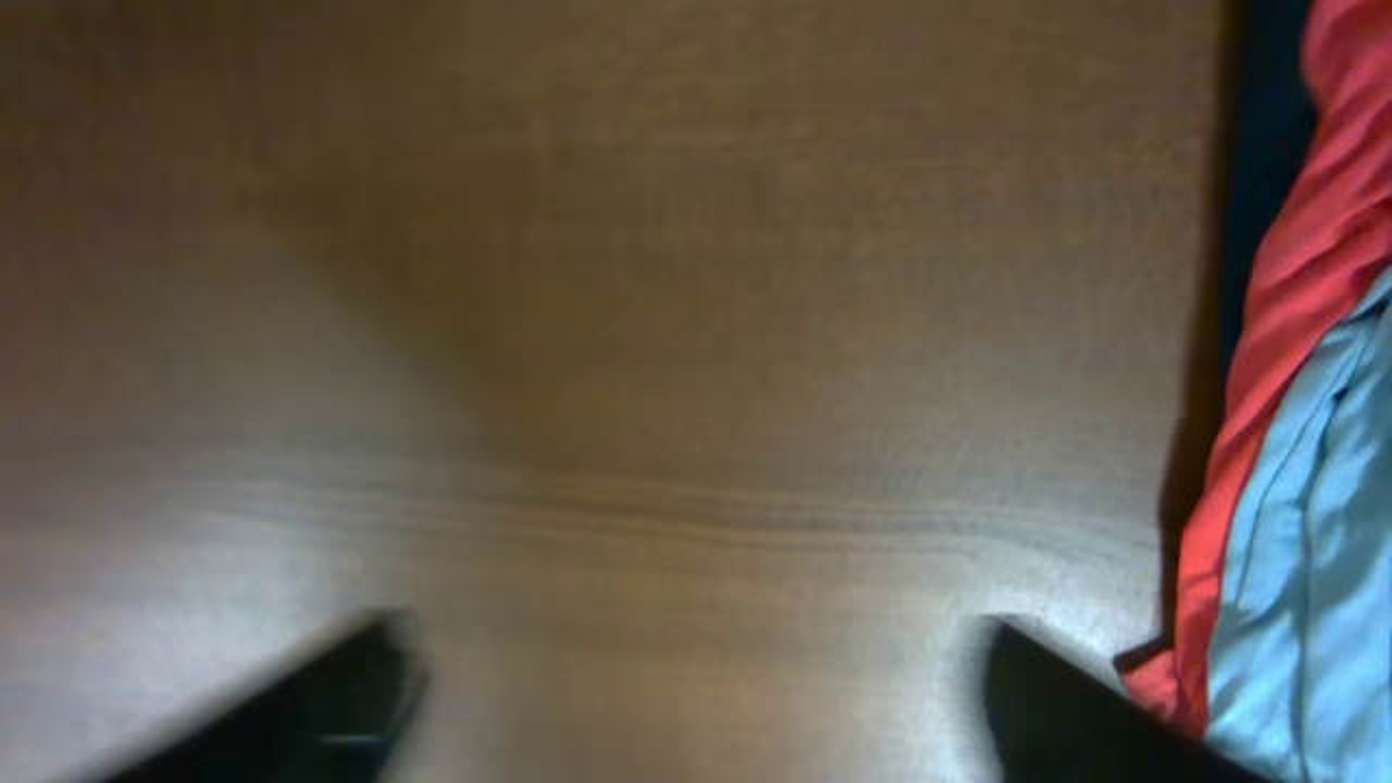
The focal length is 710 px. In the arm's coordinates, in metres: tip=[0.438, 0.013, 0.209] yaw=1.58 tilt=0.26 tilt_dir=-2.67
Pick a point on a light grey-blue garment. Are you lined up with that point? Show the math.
Light grey-blue garment: at (1301, 634)
Going straight down, the gripper lands at: (751, 372)
Offset right in the image ≈ 0.214 m
Offset up in the image ≈ -0.092 m
Image right, in the arm's axes = (cos(yaw), sin(yaw)) = (cos(1.58), sin(1.58)) = (-0.009, 1.000)
Image up, in the arm's axes = (-sin(yaw), cos(yaw)) = (-1.000, -0.009)
Move = offset right · image right + offset up · image up = 0.214 · (-0.009, 1.000) + (-0.092) · (-1.000, -0.009) = (0.090, 0.215) m
New position = tip + move = (0.438, 0.013) + (0.090, 0.215) = (0.528, 0.228) m
Length of the move = √(0.090² + 0.215²) = 0.233 m
Lined up (within 0.02 m)? 0.233 ≥ 0.02, so no
